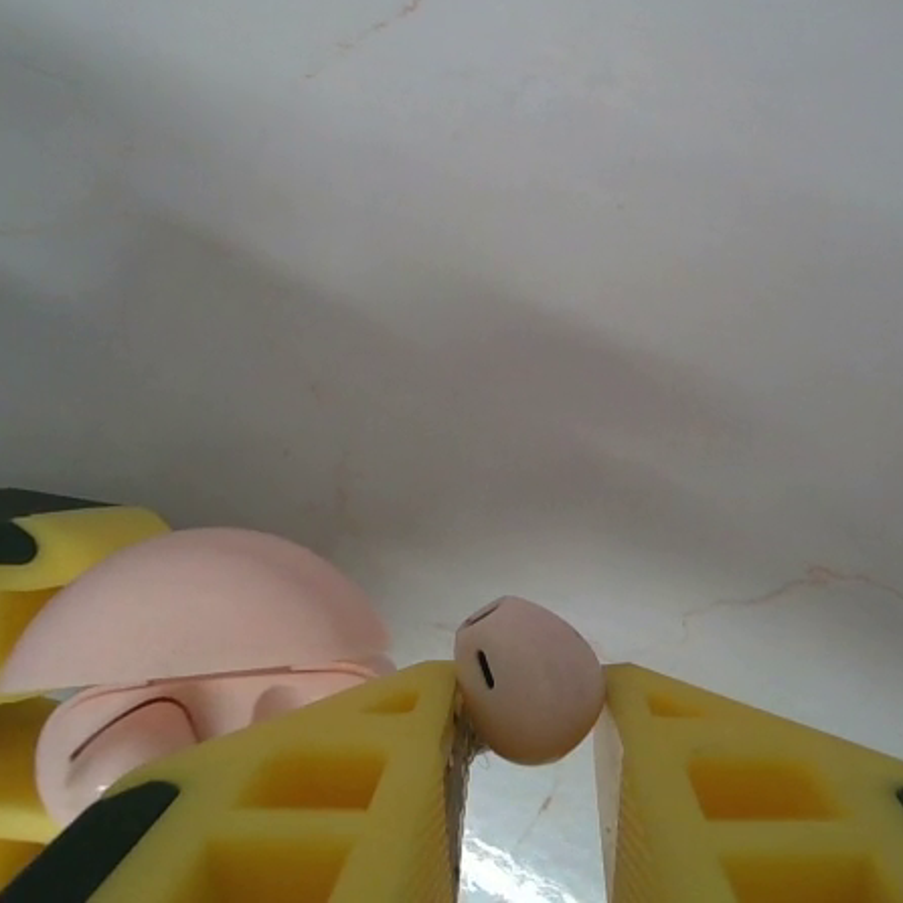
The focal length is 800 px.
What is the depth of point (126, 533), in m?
0.12
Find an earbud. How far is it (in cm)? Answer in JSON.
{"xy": [529, 675], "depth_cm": 7.5}
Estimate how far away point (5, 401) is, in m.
0.20
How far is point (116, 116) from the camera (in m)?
0.21
